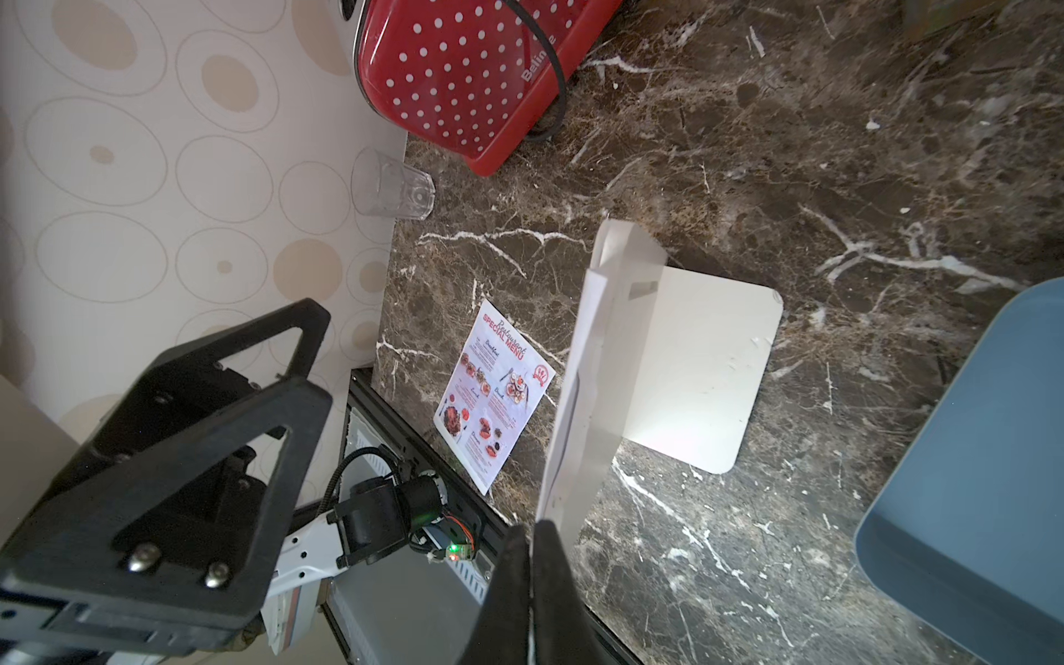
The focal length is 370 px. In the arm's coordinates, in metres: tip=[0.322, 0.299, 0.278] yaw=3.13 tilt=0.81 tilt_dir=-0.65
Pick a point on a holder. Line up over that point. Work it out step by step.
Holder: pixel (708, 369)
Where the gripper would land: (744, 396)
Gap right in the picture ≈ -0.025 m
Gap up in the picture ≈ 0.019 m
Picture right, in the arm's axes = (cos(yaw), sin(yaw)) = (cos(3.13), sin(3.13)) = (-1.000, 0.012)
Picture up, in the arm's axes = (-sin(yaw), cos(yaw)) = (-0.012, -1.000)
Move = gap right × picture right + gap up × picture up = -0.025 × (-1.000, 0.012) + 0.019 × (-0.012, -1.000) = (0.025, -0.019) m
New position = tip + move = (0.322, 0.299) + (0.025, -0.019) = (0.347, 0.280) m
Length of the move = √(0.025² + (-0.019)²) = 0.031 m
Lined up to begin with (within 0.02 m)? 0.031 ≥ 0.02, so no
